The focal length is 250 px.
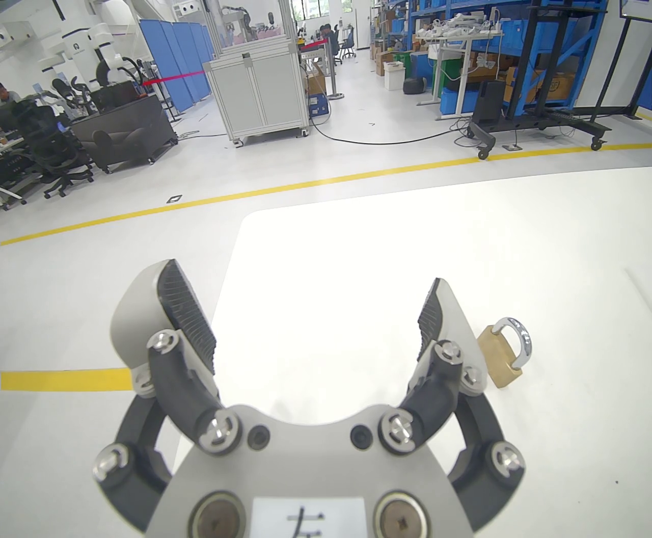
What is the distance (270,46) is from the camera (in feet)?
7.490

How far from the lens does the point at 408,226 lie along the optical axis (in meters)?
0.368

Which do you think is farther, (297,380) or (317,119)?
(317,119)

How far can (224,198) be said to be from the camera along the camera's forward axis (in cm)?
200.7

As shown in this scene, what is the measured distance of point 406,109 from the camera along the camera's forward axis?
2995 millimetres

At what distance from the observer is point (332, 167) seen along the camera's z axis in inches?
83.93

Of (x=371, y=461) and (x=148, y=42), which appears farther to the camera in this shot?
(x=148, y=42)

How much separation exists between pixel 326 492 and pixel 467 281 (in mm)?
298

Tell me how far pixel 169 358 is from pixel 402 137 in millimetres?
2810

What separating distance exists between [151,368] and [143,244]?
2.034 m

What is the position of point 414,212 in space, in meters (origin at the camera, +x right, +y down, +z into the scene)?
(0.158, -0.092, 0.391)

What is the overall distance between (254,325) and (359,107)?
12.801ft

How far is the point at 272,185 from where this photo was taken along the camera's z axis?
6.780 ft

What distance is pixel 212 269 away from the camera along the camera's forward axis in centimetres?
141.3

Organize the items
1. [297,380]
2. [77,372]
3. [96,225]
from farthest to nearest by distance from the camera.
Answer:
[96,225]
[77,372]
[297,380]

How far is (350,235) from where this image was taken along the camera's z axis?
0.375 meters

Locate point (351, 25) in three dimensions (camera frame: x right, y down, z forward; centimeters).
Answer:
(82.7, -585.7, 550.6)

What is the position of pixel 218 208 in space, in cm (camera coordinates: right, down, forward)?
(-77.1, -47.3, 189.5)

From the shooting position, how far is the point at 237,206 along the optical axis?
1.877 m

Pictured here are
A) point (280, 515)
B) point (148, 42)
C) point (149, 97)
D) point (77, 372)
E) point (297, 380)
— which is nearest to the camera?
point (280, 515)

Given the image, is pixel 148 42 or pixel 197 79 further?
pixel 197 79

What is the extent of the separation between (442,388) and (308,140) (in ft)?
9.855

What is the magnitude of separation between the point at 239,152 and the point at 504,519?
3177mm
